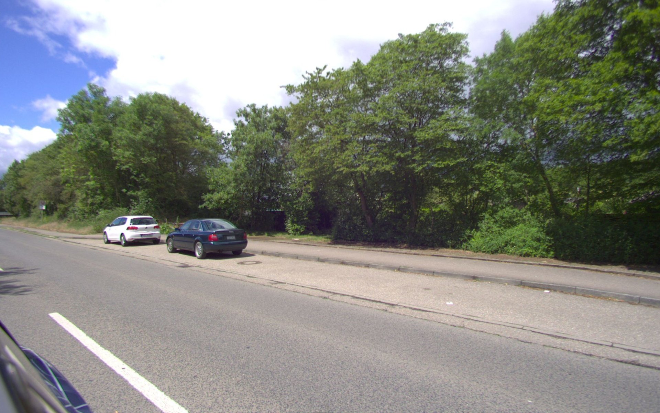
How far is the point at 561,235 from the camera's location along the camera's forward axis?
14575 mm

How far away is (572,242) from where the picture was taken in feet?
46.3

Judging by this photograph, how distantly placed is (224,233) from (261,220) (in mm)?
18943

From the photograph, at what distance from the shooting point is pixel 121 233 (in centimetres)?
1699

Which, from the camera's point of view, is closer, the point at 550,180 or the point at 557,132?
the point at 557,132

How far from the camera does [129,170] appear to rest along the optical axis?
30.7 metres

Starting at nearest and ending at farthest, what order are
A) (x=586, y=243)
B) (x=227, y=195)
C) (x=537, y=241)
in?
(x=586, y=243) < (x=537, y=241) < (x=227, y=195)

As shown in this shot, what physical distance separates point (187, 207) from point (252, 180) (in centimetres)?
778

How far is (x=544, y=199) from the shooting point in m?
16.5

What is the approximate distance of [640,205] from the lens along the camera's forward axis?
16208 mm

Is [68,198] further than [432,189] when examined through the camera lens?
Yes

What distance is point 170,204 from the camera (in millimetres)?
29270

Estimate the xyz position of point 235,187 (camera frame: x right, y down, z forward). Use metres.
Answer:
(-7.14, -1.42, 27.49)

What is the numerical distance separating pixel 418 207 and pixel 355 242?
15.0ft

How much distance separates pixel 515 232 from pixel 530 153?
4.26 metres

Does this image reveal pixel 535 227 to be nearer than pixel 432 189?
Yes

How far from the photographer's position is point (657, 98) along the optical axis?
33.1 feet

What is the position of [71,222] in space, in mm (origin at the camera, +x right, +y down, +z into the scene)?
(-23832, 1578, 32269)

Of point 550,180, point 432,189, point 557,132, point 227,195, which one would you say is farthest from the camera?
point 227,195

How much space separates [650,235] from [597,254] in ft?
5.73

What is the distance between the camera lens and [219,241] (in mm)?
11943

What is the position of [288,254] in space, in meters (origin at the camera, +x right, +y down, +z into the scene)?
(-1.31, 1.73, 12.42)

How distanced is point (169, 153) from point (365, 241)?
21.9 m
